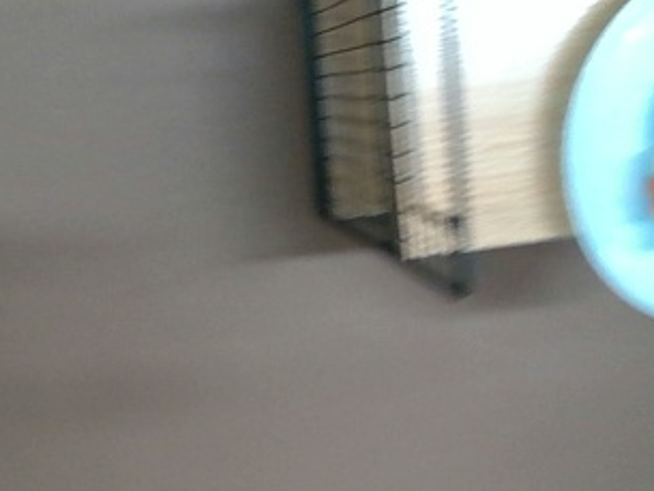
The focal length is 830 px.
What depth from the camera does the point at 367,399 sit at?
1.962 feet

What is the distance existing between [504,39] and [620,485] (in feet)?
1.329

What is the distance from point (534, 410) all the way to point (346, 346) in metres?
0.156

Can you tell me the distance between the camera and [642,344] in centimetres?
64.2

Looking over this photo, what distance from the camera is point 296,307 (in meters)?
0.574

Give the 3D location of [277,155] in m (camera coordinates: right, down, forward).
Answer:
(-0.034, -0.059, 0.554)

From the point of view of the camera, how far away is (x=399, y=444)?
0.610m

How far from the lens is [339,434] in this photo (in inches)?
23.53

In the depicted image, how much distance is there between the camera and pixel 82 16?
0.510 m

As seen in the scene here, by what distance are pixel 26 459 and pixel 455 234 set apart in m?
0.340

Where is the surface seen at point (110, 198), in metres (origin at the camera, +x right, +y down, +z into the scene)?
(-0.142, -0.031, 0.533)

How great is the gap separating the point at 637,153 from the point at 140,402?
346 millimetres

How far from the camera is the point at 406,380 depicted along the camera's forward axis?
1.977 ft

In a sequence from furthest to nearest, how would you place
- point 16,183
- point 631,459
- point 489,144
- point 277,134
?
point 631,459 > point 277,134 > point 16,183 > point 489,144

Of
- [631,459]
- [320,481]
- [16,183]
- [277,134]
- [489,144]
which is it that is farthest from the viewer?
[631,459]

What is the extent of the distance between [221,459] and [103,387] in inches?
3.91

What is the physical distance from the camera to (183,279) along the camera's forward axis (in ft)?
1.814

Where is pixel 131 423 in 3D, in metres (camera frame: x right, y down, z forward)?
(-0.135, 0.123, 0.561)

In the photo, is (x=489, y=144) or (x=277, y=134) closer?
(x=489, y=144)

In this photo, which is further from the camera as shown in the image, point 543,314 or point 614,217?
point 543,314

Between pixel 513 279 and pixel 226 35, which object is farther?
pixel 513 279

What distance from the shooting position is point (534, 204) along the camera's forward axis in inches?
16.76

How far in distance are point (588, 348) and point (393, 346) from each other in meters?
0.150
